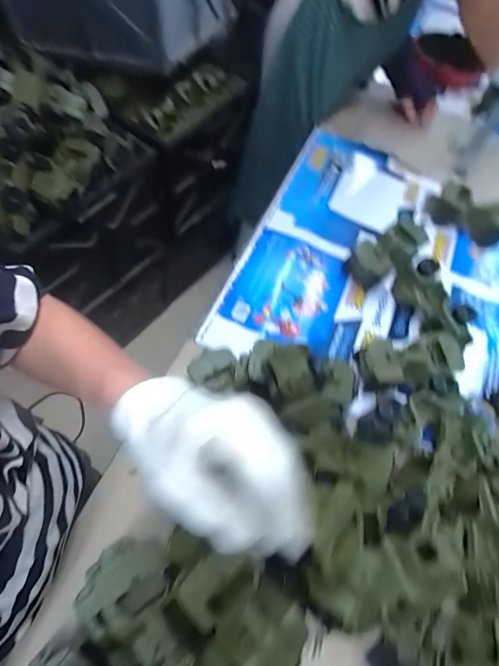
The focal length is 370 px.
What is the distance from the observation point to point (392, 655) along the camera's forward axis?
0.451 m

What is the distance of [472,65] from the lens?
127.5cm

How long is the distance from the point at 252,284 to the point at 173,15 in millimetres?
683

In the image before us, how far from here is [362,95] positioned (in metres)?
1.061

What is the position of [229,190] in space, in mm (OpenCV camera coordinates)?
(-67, -435, 1241)

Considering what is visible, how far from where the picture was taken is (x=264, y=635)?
1.022 ft

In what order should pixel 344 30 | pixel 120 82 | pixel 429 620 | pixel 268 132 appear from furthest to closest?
pixel 268 132 → pixel 120 82 → pixel 344 30 → pixel 429 620

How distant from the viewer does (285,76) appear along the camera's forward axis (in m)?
1.047

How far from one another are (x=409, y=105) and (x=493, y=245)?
0.484 metres

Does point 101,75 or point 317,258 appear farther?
point 101,75

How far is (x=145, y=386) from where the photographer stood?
10.82 inches

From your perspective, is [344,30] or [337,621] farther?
[344,30]

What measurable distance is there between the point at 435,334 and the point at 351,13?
2.433ft

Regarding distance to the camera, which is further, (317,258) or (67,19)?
(67,19)

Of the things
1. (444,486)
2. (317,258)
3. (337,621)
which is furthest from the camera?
(317,258)

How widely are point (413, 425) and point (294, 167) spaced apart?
2.211 feet

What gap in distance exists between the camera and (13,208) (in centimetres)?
72.9

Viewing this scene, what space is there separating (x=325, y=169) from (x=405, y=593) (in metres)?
0.870

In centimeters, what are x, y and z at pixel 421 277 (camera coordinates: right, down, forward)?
(32.1, -9.7, 73.5)

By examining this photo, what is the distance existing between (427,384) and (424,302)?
0.177 metres

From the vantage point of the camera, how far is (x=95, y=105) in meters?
0.976

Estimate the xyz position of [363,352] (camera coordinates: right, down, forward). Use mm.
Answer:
(196, 40, 656)

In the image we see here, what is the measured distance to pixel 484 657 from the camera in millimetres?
373
